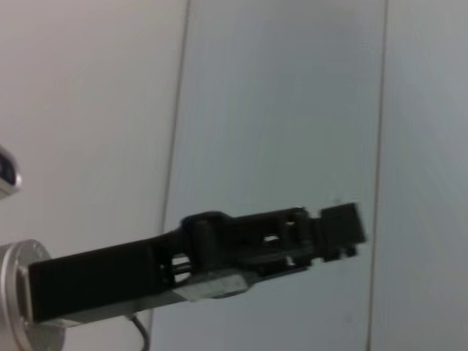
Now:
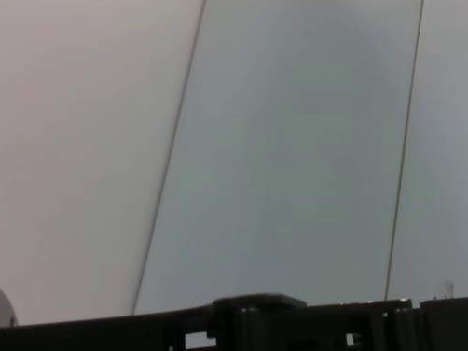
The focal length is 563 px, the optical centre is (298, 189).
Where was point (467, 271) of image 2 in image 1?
[436, 214]
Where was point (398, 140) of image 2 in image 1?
[373, 104]
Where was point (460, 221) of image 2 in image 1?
[428, 172]
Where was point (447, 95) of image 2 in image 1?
[413, 59]
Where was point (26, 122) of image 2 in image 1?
[39, 116]
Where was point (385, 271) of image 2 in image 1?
[368, 221]
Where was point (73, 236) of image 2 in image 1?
[93, 215]
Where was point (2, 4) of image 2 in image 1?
[5, 9]
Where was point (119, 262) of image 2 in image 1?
[137, 234]
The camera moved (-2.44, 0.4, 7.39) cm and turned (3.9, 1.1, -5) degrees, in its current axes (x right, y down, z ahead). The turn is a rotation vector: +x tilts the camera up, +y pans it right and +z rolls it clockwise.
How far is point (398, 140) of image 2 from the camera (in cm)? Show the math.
Match in image 1: (373, 104)
Lens distortion: small
With the camera's turn undone = (373, 104) rotated by (-3.9, -1.1, 5) degrees = (367, 149)
Parallax in x = 367 − 398 = -31 px
Pixels from centre = 367 − 298 = 69 px
Depth = (focal length × move right − pixels from centre × move ahead) ÷ parallax = (563 × (-2.44) − 69 × 7.39) ÷ (-31) = (-1373.72 − 509.91) ÷ (-31) = -1883.63 ÷ (-31) = 60.8 cm
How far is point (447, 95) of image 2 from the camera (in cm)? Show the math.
Match in image 1: (413, 59)
Lens distortion: small
With the camera's turn undone = (413, 59) rotated by (-3.9, -1.1, 5) degrees = (409, 109)
Parallax in x = 409 − 447 = -38 px
Pixels from centre = 409 − 298 = 111 px
Depth = (focal length × move right − pixels from centre × move ahead) ÷ parallax = (563 × (-2.44) − 111 × 7.39) ÷ (-38) = (-1373.72 − 820.29) ÷ (-38) = -2194.01 ÷ (-38) = 57.7 cm
